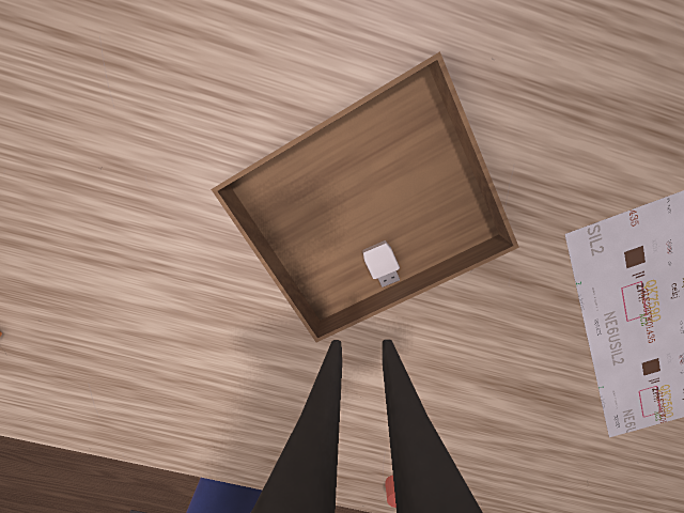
1. Kindly provide the distance between the surface at (680, 32) and the plug located at (382, 263).
222mm.
2. How far do you reckon the surface at (65, 370) is from the tray located at (370, 198)?
296mm.
3. The plug located at (382, 263) is how far from the camera?
256mm.
